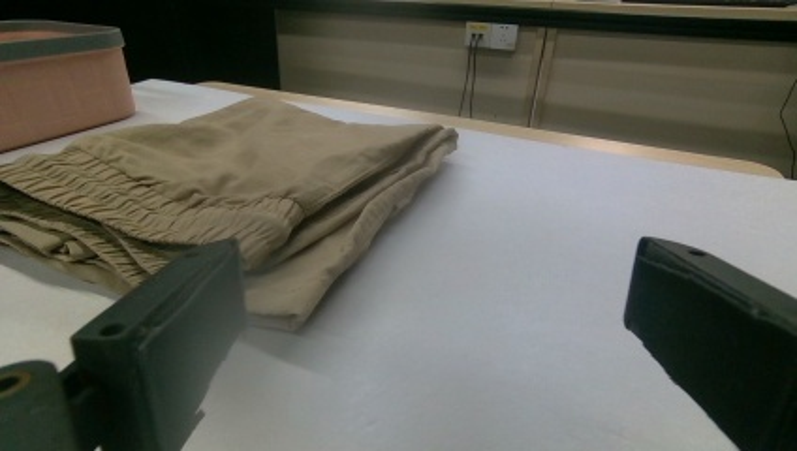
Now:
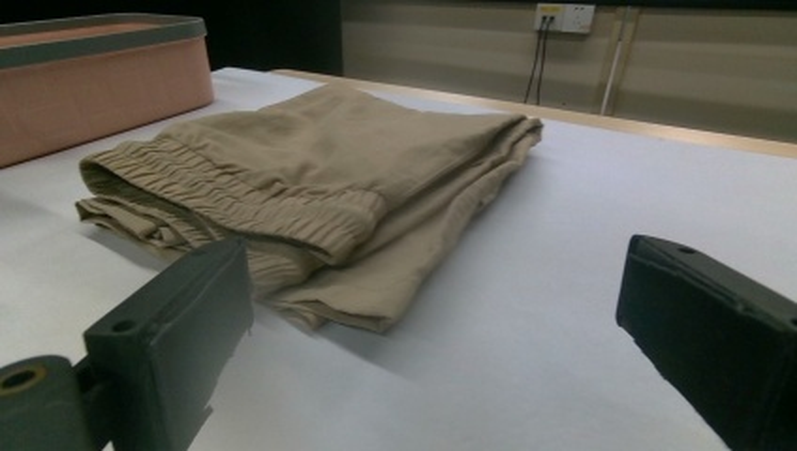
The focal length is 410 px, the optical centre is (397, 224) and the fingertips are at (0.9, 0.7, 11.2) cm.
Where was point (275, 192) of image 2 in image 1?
[193, 203]
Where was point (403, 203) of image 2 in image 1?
[320, 210]
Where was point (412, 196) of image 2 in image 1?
[329, 203]
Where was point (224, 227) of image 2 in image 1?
[136, 238]
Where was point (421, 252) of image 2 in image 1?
[334, 254]
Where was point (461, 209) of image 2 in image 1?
[374, 213]
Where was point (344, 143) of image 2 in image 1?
[267, 154]
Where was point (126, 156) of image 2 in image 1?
[28, 170]
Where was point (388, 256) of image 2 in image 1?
[303, 260]
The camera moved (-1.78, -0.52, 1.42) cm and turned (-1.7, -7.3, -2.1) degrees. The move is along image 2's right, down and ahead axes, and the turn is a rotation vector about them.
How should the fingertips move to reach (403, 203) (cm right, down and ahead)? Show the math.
Match in image 1: (320, 210)
Lens distortion: small
With the camera's turn undone = (320, 210) rotated by (1.7, 7.3, 2.1) degrees = (374, 196)
Parallax in x = 374 - 403 = -29 px
Pixels from centre = 374 - 397 = -23 px
Depth = (focal length * move right - pixels from centre * move ahead) / parallax = (410 * (-1.78) - (-23) * 1.42) / (-29) = (-729.8 - (-32.66)) / (-29) = -697.14 / (-29) = 24.0 cm
Right of the camera = (x - centre x) * depth / focal length = (403 - 397) * 24.0 / 410 = 0.4 cm
Down from the camera = (y - centre y) * depth / focal length = (203 - 224) * 24.0 / 410 = -1.2 cm
Offset = (right, down, depth) - fingertips = (0.4, -1.2, 24.0) - (0.9, 0.7, 11.2) = (-0.5, -1.9, 12.8) cm
Between the fingers? no
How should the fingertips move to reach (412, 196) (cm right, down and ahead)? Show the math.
Match in image 1: (329, 203)
Lens distortion: small
With the camera's turn undone = (329, 203) rotated by (1.7, 7.3, 2.1) degrees = (383, 190)
Parallax in x = 383 - 412 = -29 px
Pixels from centre = 383 - 397 = -14 px
Depth = (focal length * move right - pixels from centre * move ahead) / parallax = (410 * (-1.78) - (-14) * 1.42) / (-29) = (-729.8 - (-19.88)) / (-29) = -709.92 / (-29) = 24.5 cm
Right of the camera = (x - centre x) * depth / focal length = (412 - 397) * 24.5 / 410 = 0.9 cm
Down from the camera = (y - centre y) * depth / focal length = (196 - 224) * 24.5 / 410 = -1.7 cm
Offset = (right, down, depth) - fingertips = (0.9, -1.7, 24.5) - (0.9, 0.7, 11.2) = (0.0, -2.4, 13.3) cm
Between the fingers? no
